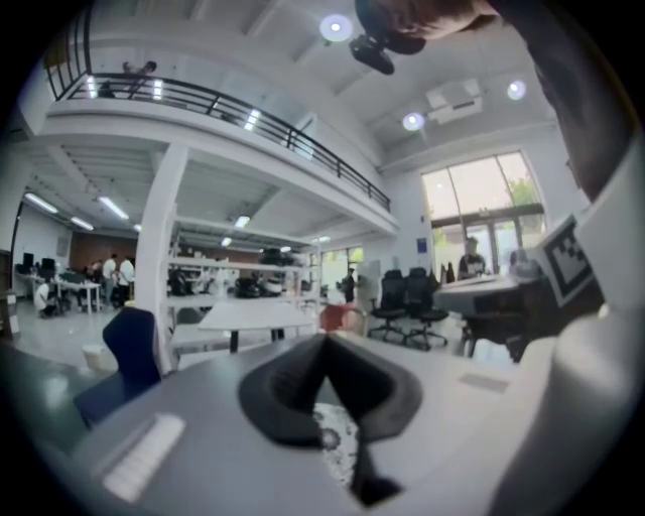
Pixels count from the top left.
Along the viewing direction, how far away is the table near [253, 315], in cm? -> The depth is 96.1 cm.
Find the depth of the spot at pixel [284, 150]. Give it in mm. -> About 1707 mm.
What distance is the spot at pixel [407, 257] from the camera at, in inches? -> Depth: 150.5 in.
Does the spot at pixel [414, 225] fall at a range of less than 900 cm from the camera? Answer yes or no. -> yes
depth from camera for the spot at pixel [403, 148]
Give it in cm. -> Estimated at 373.2 cm.
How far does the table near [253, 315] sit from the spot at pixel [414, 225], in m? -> I'd say 4.332 m.
